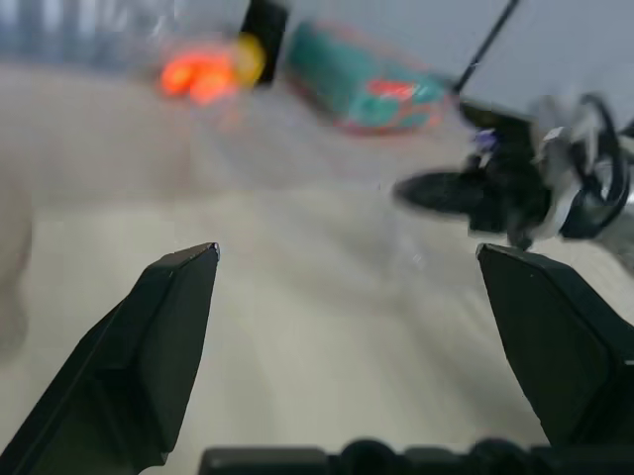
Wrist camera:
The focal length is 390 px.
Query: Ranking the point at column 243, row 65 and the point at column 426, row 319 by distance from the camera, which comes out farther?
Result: point at column 243, row 65
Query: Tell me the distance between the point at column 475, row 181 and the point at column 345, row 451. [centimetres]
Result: 28.4
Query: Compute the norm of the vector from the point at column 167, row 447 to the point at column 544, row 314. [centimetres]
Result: 7.6
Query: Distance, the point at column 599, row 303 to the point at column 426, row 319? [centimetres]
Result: 30.9
